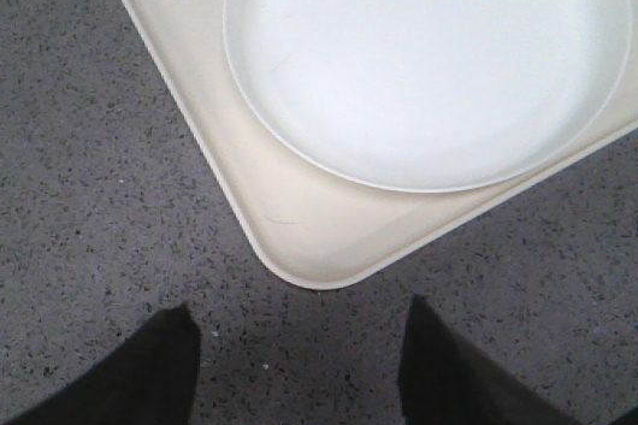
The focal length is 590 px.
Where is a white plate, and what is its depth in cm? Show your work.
Location: (412, 72)
Opposite edges: (234, 73), (620, 73)
Apparent span = 620 - 234 = 386 px
True span ~ 17.4 cm
Depth = focal length * true span / apparent span = 590 * 17.4 / 386 = 26.6 cm
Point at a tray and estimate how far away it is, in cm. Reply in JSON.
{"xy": [324, 231], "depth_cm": 26.4}
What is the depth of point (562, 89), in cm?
27.5
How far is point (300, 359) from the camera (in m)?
0.248
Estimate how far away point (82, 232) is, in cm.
27.4
